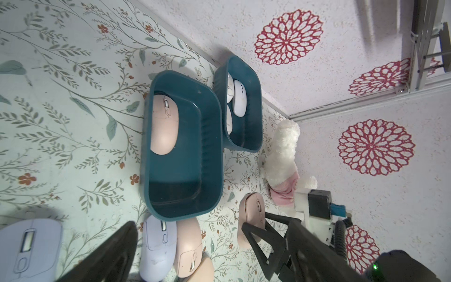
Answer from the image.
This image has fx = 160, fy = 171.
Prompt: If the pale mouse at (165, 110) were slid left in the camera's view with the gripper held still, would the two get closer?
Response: No

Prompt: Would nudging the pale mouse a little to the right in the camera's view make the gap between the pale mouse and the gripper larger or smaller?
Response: Smaller

